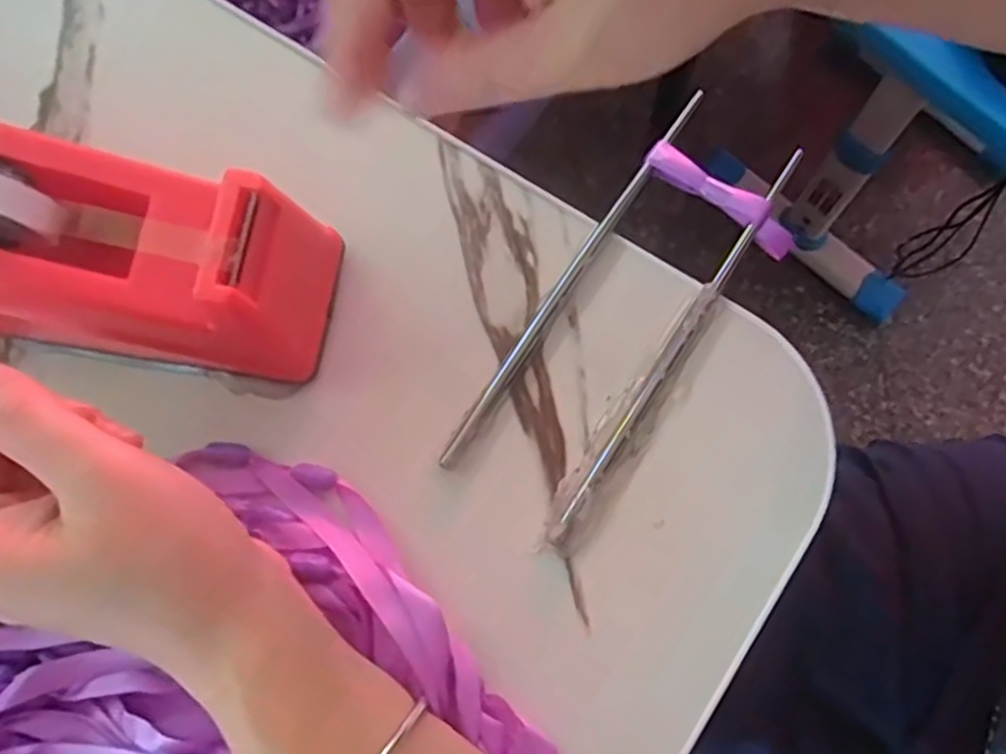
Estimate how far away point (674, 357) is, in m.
0.286
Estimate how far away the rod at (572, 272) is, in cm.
29.5
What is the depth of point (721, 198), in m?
0.296
